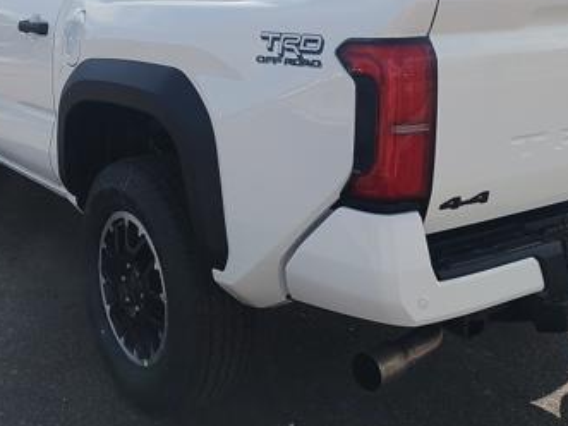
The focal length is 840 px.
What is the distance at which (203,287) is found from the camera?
2.59m

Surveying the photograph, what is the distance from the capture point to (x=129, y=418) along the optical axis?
301 cm

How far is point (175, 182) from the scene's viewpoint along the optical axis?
277 cm

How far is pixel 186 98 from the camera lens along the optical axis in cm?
245

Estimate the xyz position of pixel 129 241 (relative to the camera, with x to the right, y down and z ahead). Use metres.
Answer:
(-0.55, 0.10, 3.00)

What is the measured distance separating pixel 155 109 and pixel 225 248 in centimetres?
50

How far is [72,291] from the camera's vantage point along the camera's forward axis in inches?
162

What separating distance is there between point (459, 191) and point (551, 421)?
1221 millimetres

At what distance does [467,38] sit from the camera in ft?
6.77

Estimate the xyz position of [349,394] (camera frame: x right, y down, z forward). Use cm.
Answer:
(24, 66, 316)

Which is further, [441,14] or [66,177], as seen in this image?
[66,177]

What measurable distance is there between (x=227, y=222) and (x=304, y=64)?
21.2 inches

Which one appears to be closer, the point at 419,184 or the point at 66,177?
the point at 419,184

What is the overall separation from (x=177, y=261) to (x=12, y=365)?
116 centimetres

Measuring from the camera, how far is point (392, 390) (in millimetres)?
3198

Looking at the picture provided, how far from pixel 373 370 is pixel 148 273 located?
0.99 metres

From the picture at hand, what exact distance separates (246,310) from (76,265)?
202 cm

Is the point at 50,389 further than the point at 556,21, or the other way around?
the point at 50,389

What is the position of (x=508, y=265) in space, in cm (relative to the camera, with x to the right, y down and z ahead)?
(59, 14, 220)

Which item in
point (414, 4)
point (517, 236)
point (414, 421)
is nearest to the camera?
point (414, 4)

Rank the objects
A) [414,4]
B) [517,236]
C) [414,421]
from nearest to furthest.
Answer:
[414,4] < [517,236] < [414,421]

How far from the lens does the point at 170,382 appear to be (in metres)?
2.75

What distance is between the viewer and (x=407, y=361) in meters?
2.28
